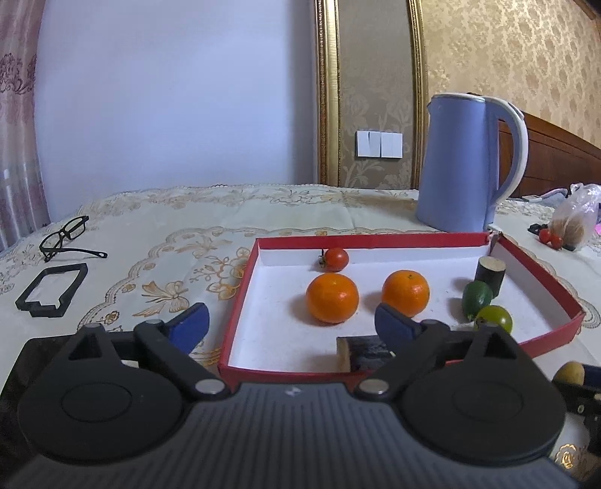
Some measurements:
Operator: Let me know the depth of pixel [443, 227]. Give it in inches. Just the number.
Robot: 16.3
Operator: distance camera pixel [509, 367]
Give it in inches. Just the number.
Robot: 2.1
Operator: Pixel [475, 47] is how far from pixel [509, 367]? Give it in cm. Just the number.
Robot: 135.7
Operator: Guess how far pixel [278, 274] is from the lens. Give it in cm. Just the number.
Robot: 30.0
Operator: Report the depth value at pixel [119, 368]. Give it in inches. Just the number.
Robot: 2.3
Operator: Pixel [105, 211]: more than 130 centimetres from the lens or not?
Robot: no
